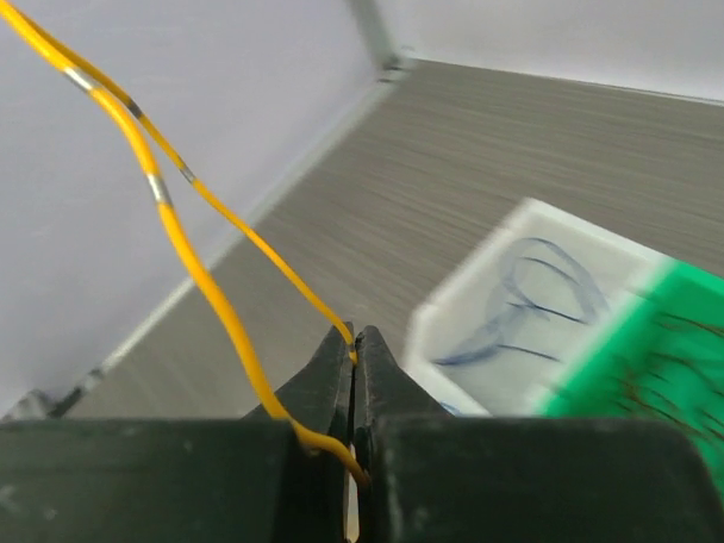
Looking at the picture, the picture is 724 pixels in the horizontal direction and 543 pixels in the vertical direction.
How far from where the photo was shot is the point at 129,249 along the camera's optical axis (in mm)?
709

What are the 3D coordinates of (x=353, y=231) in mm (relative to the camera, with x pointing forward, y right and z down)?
(620, -11, -48)

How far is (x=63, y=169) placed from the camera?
0.617 meters

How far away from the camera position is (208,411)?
1.791 feet

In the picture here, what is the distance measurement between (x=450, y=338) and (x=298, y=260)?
259mm

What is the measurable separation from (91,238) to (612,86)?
2.208 ft

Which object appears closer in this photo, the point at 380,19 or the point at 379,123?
the point at 379,123

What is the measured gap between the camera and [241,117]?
2.428ft

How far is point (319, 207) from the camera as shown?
674 millimetres

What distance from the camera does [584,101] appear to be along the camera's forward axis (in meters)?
0.587

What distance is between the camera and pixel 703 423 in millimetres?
349

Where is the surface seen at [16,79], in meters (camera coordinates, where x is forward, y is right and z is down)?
(0.552, -0.374, -0.208)

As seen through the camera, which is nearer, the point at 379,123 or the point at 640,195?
the point at 640,195

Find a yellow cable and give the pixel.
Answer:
[162,213]

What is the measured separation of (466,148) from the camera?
622 mm

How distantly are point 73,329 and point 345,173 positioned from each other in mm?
429

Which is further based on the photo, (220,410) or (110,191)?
(110,191)

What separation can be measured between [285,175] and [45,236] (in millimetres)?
319
